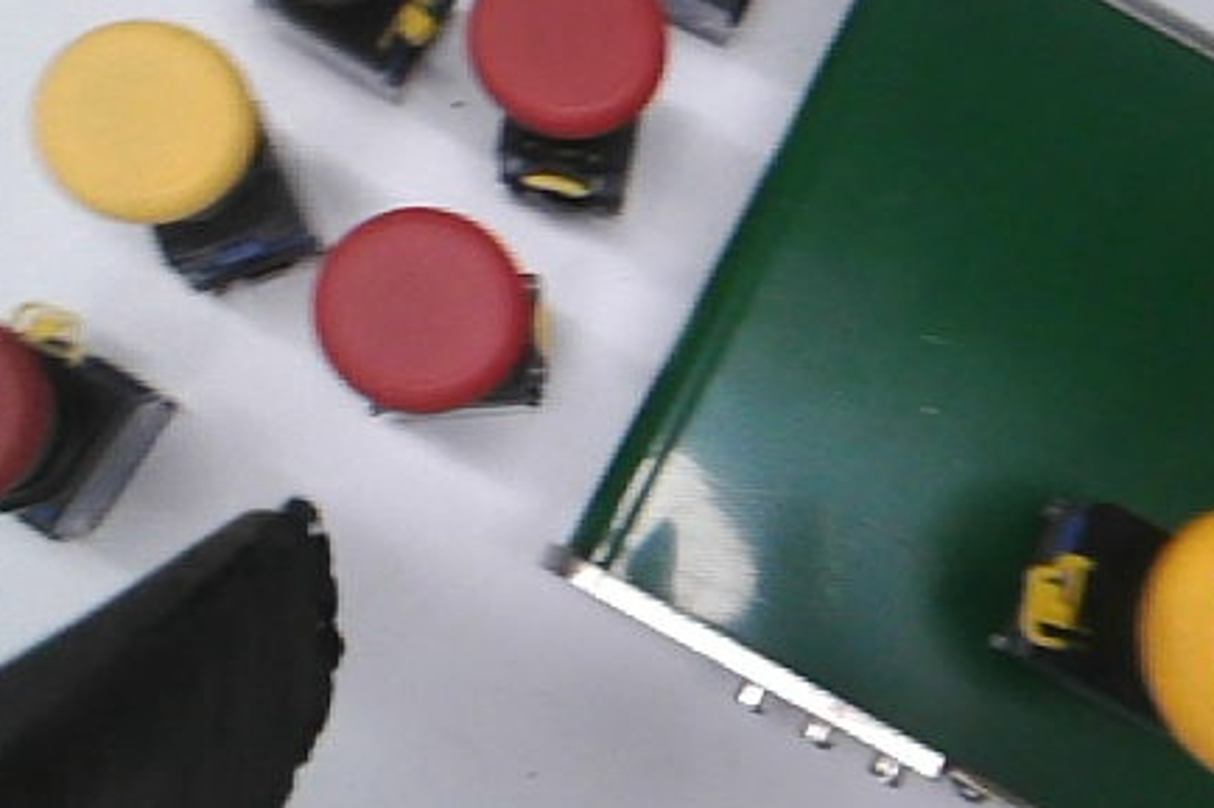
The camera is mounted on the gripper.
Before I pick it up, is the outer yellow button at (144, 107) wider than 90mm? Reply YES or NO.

NO

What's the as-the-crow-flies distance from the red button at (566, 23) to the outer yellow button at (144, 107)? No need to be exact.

77mm

